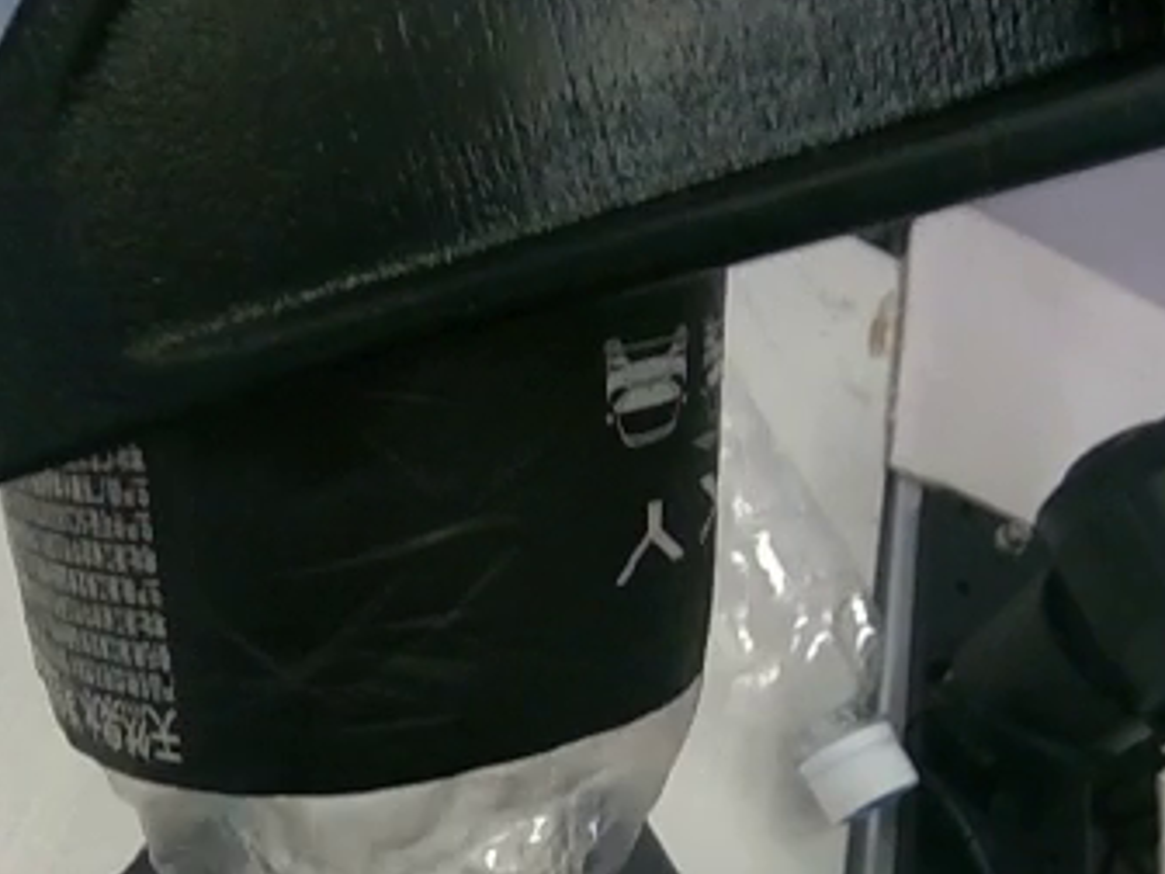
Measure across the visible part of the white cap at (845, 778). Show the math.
Real span ≈ 3.1 cm
Edge pixels: (814, 795), (902, 747)
Span in pixels = √((902 − 814)² + (795 − 747)²) = 100 px
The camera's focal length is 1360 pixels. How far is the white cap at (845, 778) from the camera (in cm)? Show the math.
Distance from the camera = focal length × real span / span in pixels = 1360 × 3.1 / 100 = 42.2 cm
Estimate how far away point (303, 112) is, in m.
0.070
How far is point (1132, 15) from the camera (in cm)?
6.6
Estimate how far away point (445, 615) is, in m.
0.089
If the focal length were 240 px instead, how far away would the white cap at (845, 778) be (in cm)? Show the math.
Distance from the camera = focal length × real span / span in pixels = 240 × 3.1 / 100 = 7.4 cm
